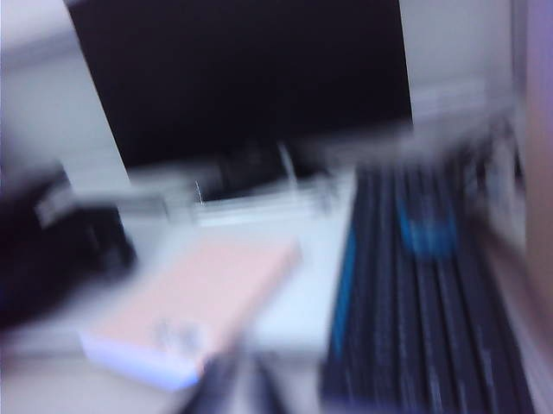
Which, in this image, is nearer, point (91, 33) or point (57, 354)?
point (57, 354)

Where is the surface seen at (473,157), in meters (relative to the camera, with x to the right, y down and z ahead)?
(0.321, -0.081, 0.662)

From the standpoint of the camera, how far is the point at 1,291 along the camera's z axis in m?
0.450

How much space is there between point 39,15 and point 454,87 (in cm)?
81.5

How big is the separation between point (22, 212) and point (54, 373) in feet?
0.691

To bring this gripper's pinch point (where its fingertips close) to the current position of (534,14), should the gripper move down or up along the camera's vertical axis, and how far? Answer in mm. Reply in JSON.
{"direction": "up", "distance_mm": 199}

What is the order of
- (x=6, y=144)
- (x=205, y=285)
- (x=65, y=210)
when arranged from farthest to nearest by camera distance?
(x=6, y=144) > (x=65, y=210) > (x=205, y=285)

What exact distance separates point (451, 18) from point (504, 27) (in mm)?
82

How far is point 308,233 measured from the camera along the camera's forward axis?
0.558 m

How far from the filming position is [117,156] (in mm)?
890

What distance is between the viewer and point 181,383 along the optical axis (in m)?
0.345

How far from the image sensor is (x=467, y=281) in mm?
364

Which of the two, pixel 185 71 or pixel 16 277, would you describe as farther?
pixel 185 71

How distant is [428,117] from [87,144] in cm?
72.7

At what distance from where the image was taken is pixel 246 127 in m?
0.666

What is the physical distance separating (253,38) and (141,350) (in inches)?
18.32

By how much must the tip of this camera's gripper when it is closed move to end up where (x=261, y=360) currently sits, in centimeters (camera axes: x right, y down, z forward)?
(-1.3, 13.0, 32.8)

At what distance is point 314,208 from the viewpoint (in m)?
0.635

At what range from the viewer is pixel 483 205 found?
0.552m

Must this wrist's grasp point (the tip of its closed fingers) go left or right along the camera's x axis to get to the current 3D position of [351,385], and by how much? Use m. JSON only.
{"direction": "right", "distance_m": 0.060}

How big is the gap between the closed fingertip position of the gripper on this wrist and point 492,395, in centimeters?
24.8

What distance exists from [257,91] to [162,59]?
0.170m

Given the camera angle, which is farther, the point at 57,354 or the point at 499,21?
the point at 499,21

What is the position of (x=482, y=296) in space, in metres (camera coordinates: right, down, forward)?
(0.177, 0.080, 0.347)

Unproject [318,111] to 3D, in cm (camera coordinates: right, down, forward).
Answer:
(5.9, -15.0, 62.4)

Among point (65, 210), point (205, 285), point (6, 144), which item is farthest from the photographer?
point (6, 144)

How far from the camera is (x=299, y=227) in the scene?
1.917ft
